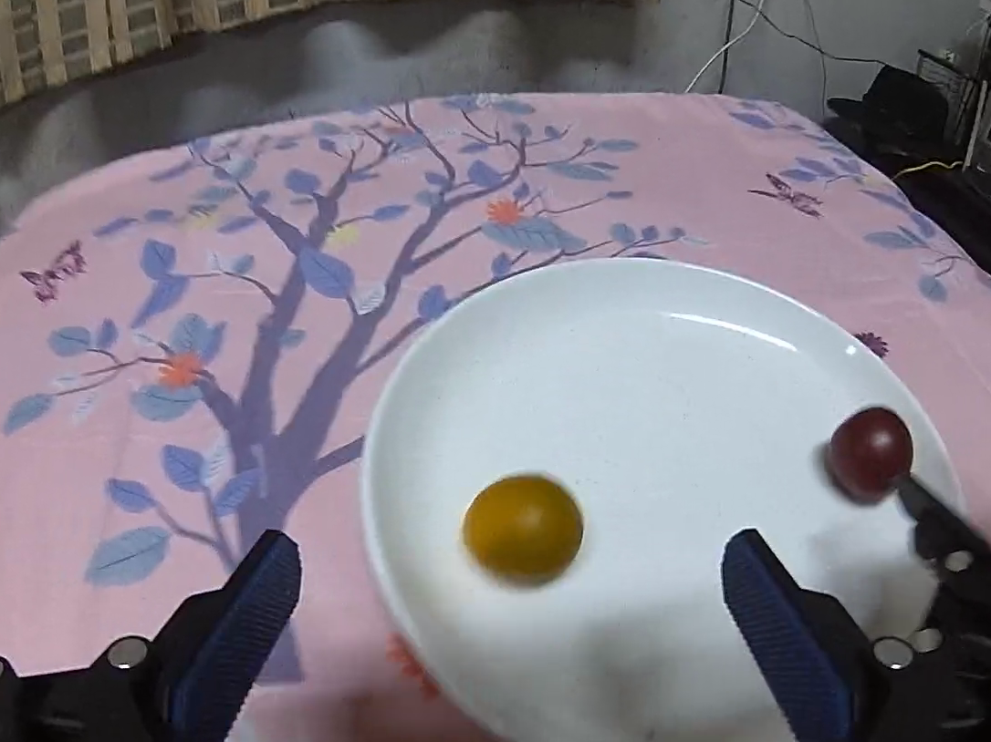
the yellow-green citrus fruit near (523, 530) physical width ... 4 cm
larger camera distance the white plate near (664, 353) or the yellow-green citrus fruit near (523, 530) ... the white plate
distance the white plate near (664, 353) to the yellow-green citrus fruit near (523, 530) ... 14 cm
